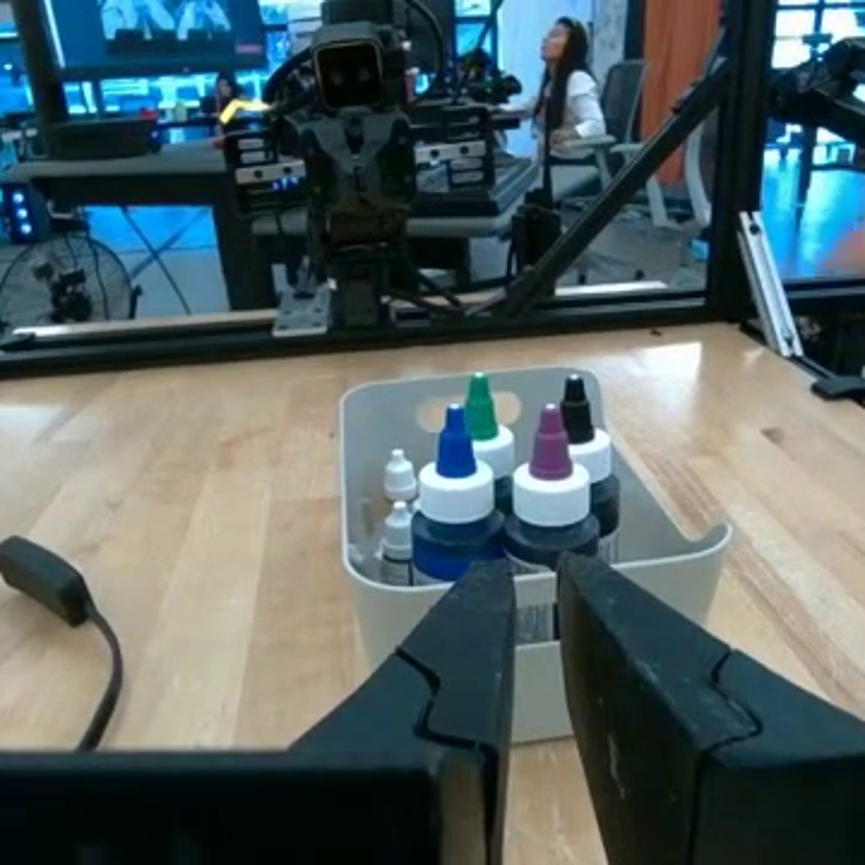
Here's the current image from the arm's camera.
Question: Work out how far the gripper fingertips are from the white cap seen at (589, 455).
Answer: 18.5 cm

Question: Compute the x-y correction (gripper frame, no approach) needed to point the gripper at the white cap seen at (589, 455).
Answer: right by 3.9 cm, then down by 4.9 cm

